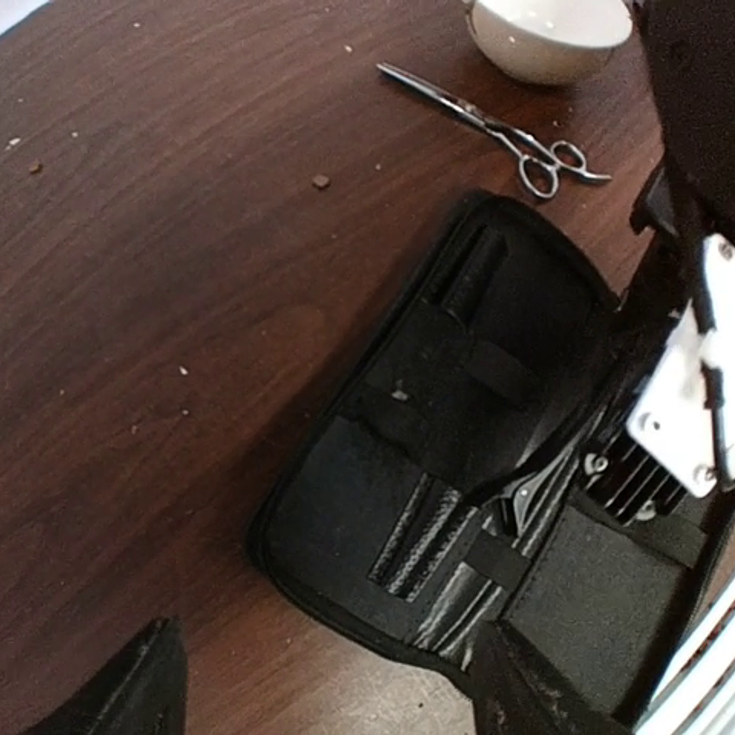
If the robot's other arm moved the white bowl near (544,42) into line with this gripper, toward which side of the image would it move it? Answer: left
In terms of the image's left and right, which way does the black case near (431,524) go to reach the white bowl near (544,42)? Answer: right
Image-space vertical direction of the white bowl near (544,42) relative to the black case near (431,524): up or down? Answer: up
